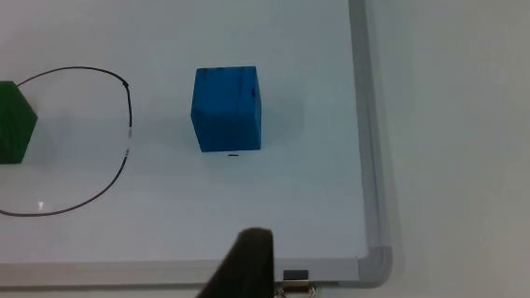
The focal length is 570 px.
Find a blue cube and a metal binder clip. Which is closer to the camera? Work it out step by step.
Blue cube: pixel (227, 99), depth ~ 43.0 cm
Metal binder clip: pixel (295, 283), depth ~ 39.0 cm
Compare the depths: 39.0 < 43.0
Answer: metal binder clip
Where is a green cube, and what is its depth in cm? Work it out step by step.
Pixel: (17, 115)
Edges: (18, 89), (18, 163)
Size in pixels = 163 - 89 = 74 px
Actual size ~ 5.9 cm
Distance = focal length * actual size / size in pixels = 570 * 5.9 / 74 = 45.4 cm
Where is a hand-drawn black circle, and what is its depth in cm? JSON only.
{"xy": [90, 68], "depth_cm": 53.4}
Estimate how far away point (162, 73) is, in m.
0.525
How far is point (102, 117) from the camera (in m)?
0.496
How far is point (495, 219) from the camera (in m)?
0.417
